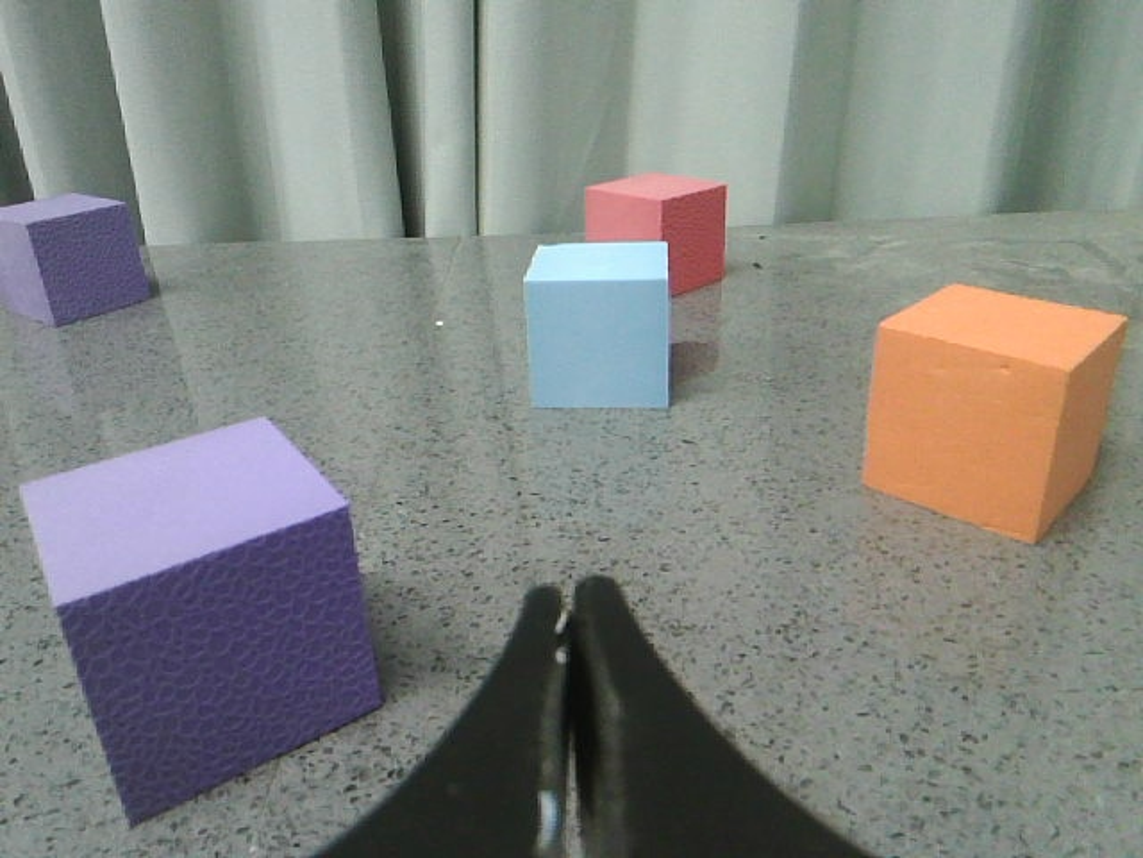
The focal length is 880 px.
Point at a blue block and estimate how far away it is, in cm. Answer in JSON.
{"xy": [597, 295], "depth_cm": 36.8}
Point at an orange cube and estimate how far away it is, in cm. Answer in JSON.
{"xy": [990, 392], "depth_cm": 27.5}
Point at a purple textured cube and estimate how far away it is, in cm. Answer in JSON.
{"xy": [200, 555], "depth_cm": 18.6}
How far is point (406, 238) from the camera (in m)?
0.713
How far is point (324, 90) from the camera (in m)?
0.642
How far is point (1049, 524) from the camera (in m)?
0.289
